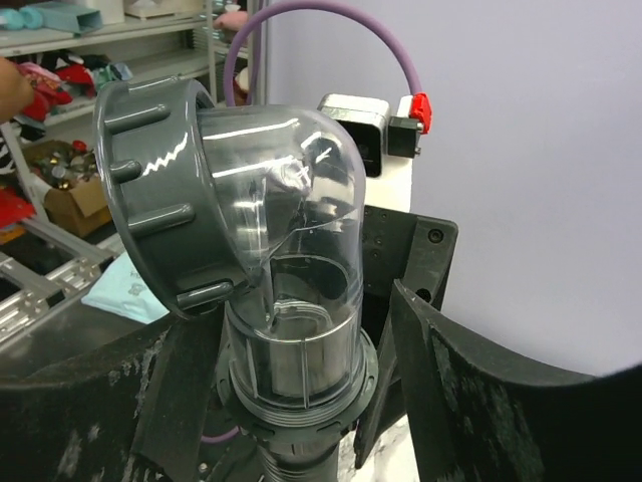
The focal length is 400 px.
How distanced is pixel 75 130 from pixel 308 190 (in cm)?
253.8

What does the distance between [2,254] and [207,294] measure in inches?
37.38

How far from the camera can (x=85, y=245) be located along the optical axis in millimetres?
857

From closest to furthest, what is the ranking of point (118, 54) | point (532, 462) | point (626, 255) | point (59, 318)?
1. point (532, 462)
2. point (626, 255)
3. point (59, 318)
4. point (118, 54)

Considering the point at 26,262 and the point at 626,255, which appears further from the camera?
the point at 26,262

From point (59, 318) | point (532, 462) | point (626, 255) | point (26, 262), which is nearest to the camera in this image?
point (532, 462)

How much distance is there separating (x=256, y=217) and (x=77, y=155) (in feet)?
7.89

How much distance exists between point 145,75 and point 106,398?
2.71 metres

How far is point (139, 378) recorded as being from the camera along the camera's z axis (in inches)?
2.94

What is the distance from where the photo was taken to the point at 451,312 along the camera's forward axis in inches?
31.18

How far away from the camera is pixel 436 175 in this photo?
0.66 m

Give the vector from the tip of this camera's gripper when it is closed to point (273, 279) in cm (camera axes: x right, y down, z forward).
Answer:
(-0.8, -0.9, -3.5)

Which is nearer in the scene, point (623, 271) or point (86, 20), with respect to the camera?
point (623, 271)

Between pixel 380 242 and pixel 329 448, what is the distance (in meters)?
0.11

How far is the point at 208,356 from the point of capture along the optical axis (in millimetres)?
118

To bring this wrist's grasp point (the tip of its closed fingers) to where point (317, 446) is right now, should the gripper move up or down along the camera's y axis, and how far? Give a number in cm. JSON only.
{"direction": "down", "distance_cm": 6.0}

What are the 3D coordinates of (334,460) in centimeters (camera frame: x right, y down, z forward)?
(0.5, 10.5, 18.8)

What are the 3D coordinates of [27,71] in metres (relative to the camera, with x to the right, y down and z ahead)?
(-1.252, -0.724, 1.646)

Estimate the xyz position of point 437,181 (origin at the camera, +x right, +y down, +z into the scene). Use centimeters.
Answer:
(19.4, -10.5, 66.8)

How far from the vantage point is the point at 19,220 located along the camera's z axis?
35.32 inches

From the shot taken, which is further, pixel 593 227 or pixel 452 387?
pixel 593 227

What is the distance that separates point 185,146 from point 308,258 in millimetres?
45

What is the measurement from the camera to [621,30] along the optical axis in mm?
473

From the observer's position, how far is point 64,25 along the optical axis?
1746 mm

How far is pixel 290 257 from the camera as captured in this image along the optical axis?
111mm

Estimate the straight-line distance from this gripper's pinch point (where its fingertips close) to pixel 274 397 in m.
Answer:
0.04

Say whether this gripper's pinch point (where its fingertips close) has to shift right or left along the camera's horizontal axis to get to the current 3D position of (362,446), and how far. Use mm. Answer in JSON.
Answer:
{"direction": "right", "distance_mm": 22}
